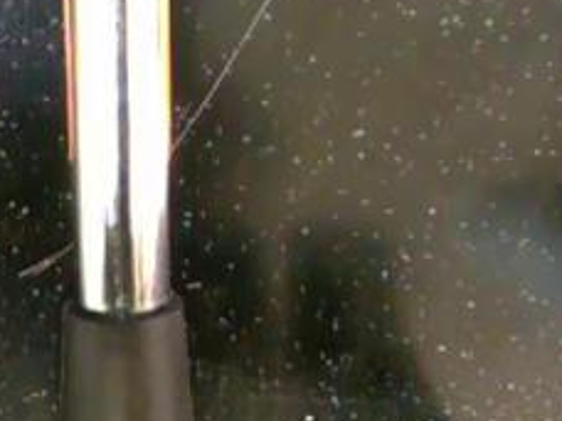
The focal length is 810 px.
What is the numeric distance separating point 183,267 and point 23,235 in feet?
0.06

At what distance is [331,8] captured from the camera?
0.09 m

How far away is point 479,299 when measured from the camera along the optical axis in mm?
102

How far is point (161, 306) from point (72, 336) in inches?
0.41

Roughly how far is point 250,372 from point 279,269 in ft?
0.04

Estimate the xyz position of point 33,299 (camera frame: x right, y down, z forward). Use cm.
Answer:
(-2.8, 1.0, 8.8)

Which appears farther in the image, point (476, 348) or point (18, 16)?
point (476, 348)

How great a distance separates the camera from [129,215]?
87mm

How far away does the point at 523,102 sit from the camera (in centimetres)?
10.0

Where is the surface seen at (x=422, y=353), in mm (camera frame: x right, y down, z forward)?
(16, 17, 102)

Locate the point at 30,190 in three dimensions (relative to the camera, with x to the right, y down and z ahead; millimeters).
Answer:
(-27, -2, 86)

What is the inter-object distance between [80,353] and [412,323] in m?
0.04

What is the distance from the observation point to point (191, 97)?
8.9cm

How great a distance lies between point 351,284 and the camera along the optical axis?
9.8 centimetres

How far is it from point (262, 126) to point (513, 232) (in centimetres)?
3.2

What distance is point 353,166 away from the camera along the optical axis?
0.313 ft

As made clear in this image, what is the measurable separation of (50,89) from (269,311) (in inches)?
1.41

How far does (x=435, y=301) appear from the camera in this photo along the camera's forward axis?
0.331 feet

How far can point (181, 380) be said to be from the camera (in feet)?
0.29
